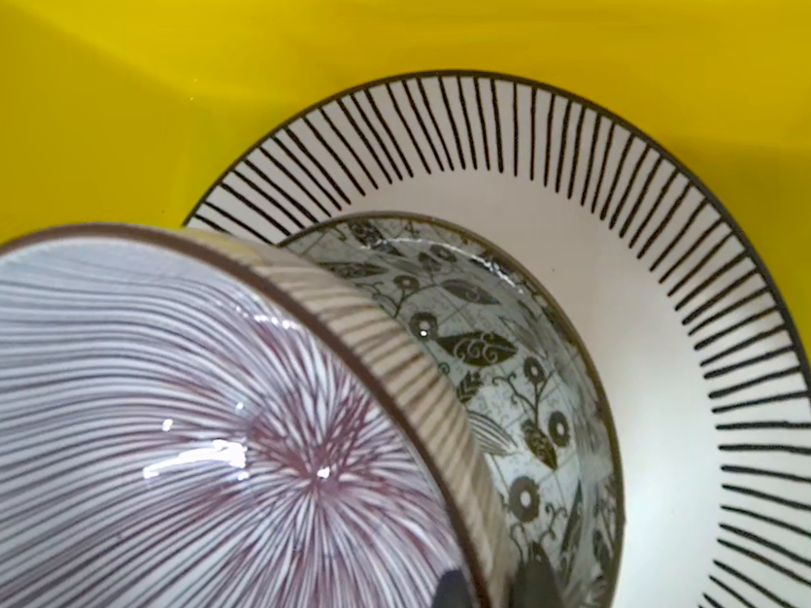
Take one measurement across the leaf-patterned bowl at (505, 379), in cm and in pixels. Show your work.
Real span: about 9.2 cm
Edges: (381, 215), (621, 550)
Span in the image = sqrt((621 - 381)^2 + (550 - 215)^2) = 412 px
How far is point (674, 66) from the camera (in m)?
0.167
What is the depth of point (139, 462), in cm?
13.6
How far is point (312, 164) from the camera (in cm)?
20.4
